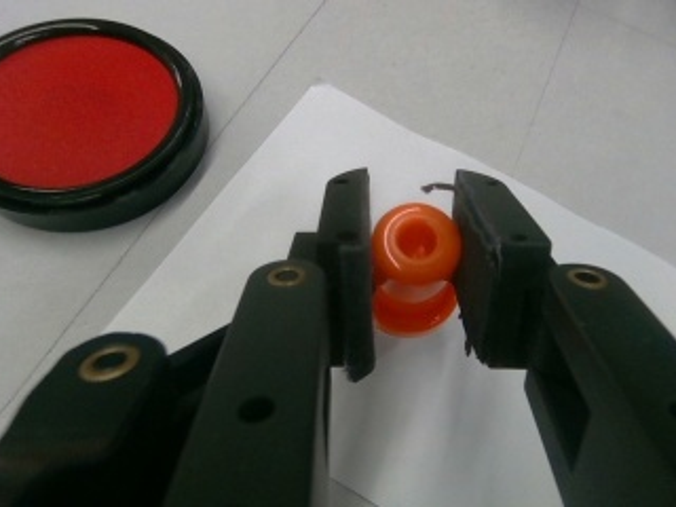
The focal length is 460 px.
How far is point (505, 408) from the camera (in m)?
0.123
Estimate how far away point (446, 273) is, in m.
0.101
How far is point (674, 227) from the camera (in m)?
0.156
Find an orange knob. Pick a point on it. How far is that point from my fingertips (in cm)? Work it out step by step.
Where the fingertips would meet: at (400, 233), depth ≈ 10.8 cm
Orange knob: at (415, 239), depth ≈ 10.4 cm
Forward = object depth − fingertip depth = 10.4 − 10.8 = -0.4 cm
Right of the fingertips ≈ 0.3 cm
Down from the fingertips ≈ 0.1 cm
Total distance = √(forward² + right² + down²) = √((-0.4)² + 0.3² + 0.1²) = 0.5 cm
